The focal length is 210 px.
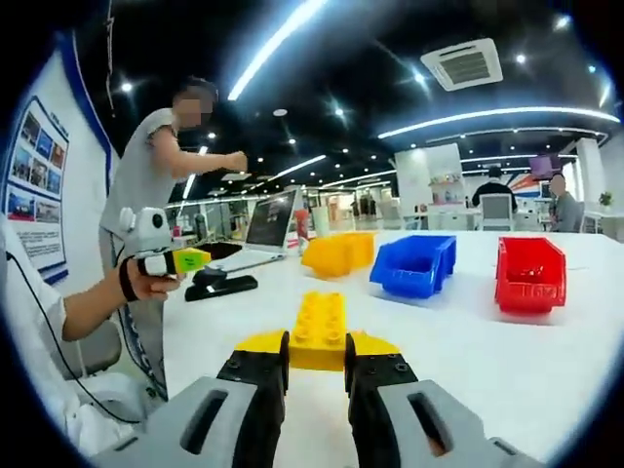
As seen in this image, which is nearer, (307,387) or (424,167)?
(307,387)

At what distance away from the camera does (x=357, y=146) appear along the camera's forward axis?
459.5 centimetres

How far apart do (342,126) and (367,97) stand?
39.52 inches

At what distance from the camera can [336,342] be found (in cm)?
10.0

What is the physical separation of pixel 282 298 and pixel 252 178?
17.926 ft

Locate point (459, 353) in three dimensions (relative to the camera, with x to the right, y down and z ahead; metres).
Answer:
(0.144, 0.118, 0.143)

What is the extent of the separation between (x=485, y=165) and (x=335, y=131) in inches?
181.06

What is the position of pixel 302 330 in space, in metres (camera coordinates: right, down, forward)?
(-0.008, 0.053, 0.107)

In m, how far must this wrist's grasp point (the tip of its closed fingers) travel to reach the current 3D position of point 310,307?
0.018

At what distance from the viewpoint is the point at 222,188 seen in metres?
5.125

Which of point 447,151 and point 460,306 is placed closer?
point 460,306

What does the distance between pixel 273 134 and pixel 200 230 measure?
10.745 ft

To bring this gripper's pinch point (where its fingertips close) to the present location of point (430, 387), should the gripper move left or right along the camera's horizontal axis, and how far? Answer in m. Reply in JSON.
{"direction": "right", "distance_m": 0.027}

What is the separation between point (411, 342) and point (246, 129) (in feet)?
13.359

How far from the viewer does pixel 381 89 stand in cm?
237.2

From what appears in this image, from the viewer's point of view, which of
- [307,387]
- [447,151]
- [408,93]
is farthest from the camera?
[447,151]

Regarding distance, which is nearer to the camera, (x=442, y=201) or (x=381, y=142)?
(x=442, y=201)

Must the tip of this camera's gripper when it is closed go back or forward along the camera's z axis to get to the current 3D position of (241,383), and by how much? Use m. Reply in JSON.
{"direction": "back", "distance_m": 0.074}

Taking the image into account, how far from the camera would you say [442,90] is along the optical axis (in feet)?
6.948

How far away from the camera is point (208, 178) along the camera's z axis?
475.3cm

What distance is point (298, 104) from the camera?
2.819 metres

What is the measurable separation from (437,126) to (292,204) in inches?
172.25

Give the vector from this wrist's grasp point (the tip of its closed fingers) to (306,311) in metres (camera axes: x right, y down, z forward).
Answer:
(-0.018, -0.005, 0.002)

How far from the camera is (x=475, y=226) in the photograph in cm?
236.9

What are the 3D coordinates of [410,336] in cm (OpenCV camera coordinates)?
(10.9, 11.6, 19.8)

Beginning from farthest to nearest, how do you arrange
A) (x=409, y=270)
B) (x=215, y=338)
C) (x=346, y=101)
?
(x=346, y=101) > (x=409, y=270) > (x=215, y=338)

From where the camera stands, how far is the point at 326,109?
3.017 metres
